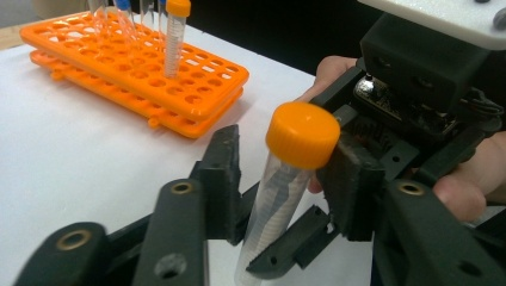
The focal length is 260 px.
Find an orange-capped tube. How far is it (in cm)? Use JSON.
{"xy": [304, 129], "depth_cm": 7.7}
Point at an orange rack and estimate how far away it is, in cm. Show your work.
Location: (115, 68)
Opposite edges: (25, 26), (227, 109)
Apparent size = sqrt((227 - 25)**2 + (109 - 26)**2) = 218 px
Real size ~ 24.9 cm
Distance from the camera = focal length * real size / apparent size = 260 * 24.9 / 218 = 29.7 cm
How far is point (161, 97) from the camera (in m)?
0.259
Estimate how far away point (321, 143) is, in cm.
7.6
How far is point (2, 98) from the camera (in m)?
0.274
